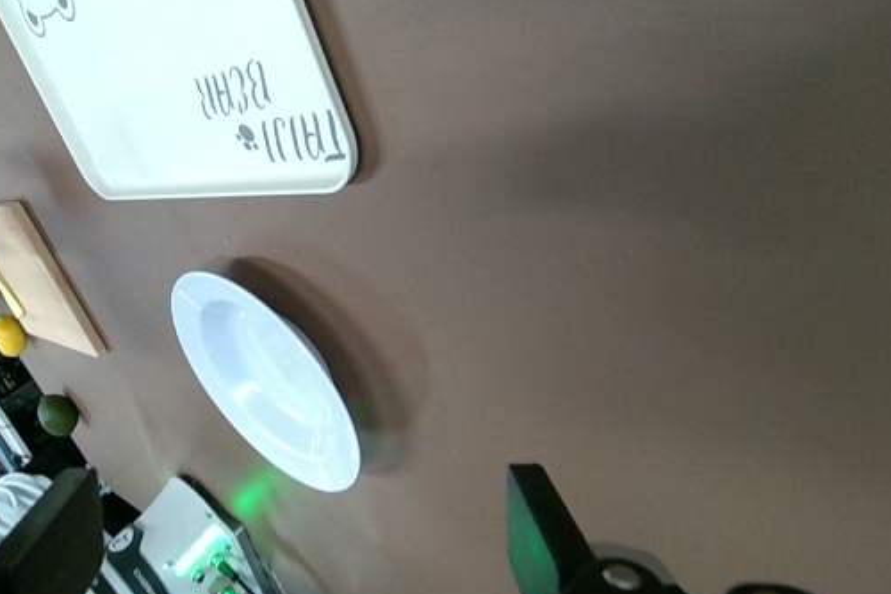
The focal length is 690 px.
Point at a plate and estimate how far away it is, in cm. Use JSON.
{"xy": [262, 371], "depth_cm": 61.3}
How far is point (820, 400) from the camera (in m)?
0.280
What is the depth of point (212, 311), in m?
0.588
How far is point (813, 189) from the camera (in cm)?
24.3
